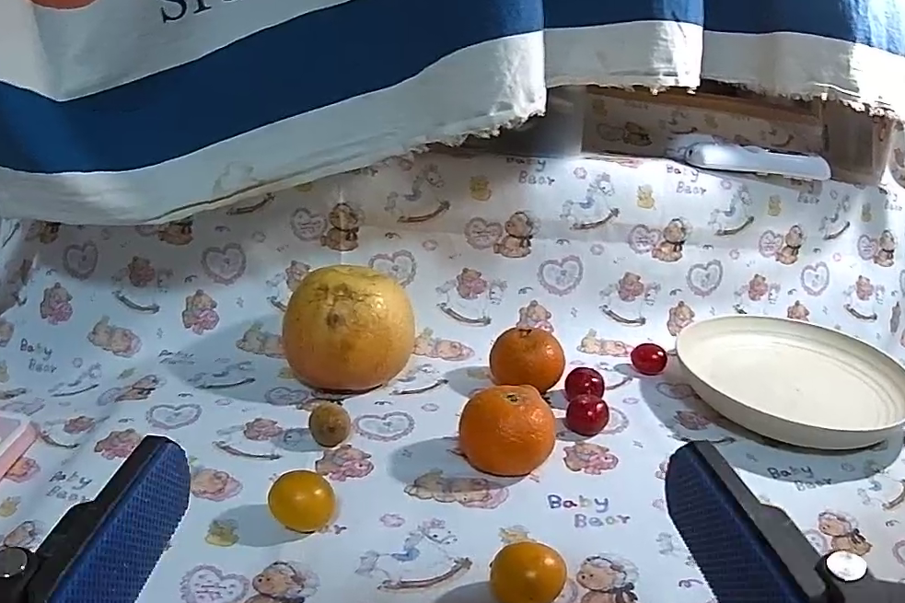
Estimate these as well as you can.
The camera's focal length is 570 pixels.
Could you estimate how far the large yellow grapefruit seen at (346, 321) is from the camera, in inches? I'd say 13.2in.
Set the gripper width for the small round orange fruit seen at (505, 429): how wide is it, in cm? It measures about 4.9cm.
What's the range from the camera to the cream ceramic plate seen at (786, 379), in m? The cream ceramic plate seen at (786, 379) sits about 0.352m away.
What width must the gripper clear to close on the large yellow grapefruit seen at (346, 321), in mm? My estimate is 84mm.
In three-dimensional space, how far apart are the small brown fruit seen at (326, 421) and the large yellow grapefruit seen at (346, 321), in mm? Somewhere around 65mm.
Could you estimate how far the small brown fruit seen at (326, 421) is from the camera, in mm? Roughly 298mm.
